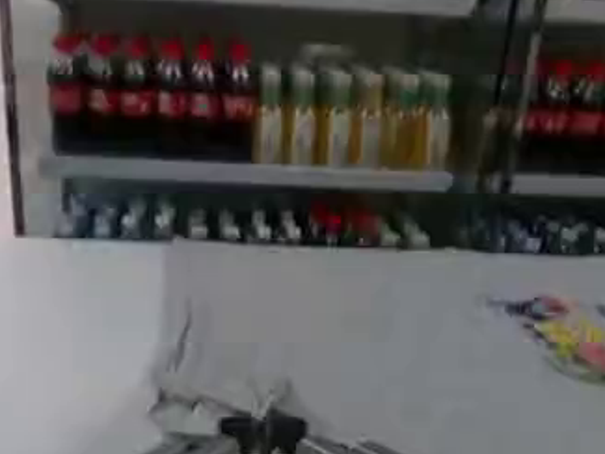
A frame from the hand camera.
Query: i need the depth for the point at (529, 47)
Result: approx. 122cm
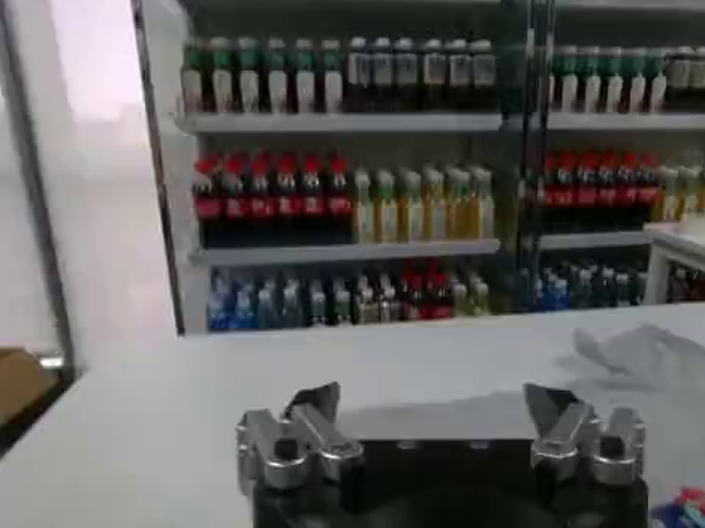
Query: i need the depth for the point at (611, 38)
Result: approx. 164cm
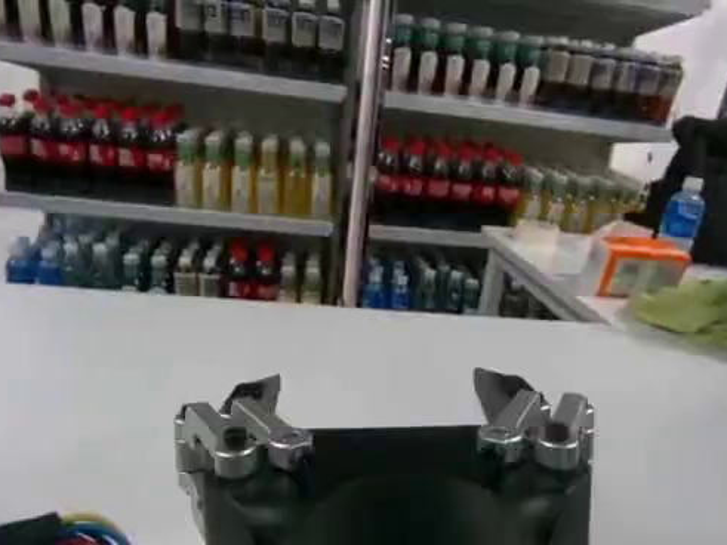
Query: i need the depth for the point at (54, 356)
Result: approx. 46cm
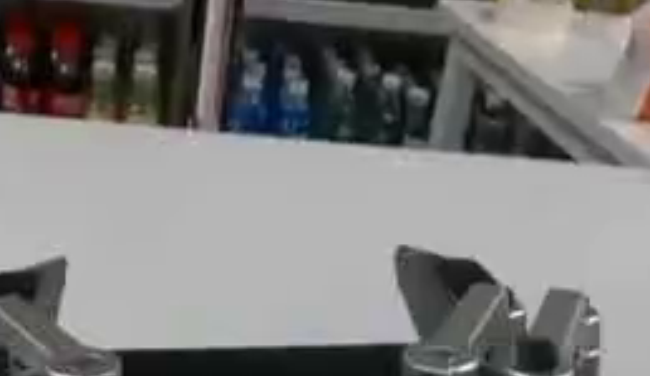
Query: i need the depth for the point at (44, 92)
Result: approx. 134cm
